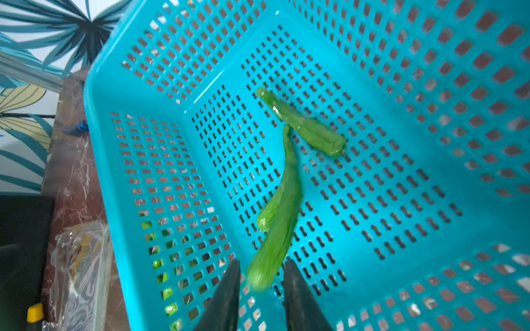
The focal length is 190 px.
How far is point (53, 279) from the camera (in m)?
0.379
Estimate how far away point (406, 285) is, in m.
0.140
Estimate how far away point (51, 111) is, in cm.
54.7
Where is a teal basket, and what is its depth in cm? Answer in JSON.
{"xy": [409, 251], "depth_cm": 14.9}
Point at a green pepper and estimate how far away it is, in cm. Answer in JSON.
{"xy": [321, 137], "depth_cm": 17.5}
